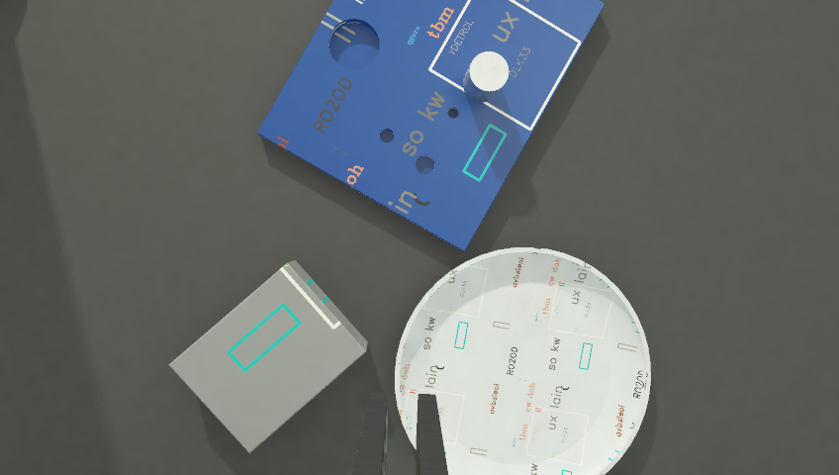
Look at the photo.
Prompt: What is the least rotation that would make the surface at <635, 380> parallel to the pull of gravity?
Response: 60 degrees

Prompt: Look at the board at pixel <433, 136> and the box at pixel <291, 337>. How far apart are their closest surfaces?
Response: 5.4 centimeters

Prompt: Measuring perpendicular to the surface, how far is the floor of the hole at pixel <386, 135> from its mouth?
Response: 0.5 centimeters

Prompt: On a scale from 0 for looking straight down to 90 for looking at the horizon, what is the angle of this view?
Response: 4 degrees

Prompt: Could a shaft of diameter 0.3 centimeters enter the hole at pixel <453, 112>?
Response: Yes

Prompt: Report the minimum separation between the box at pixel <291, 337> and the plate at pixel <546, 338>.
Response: 1.8 centimeters

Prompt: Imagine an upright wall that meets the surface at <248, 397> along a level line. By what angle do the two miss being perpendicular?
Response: 0 degrees

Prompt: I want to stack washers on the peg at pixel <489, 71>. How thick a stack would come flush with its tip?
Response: 2.5 centimeters

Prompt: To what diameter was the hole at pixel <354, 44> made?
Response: 2.9 centimeters

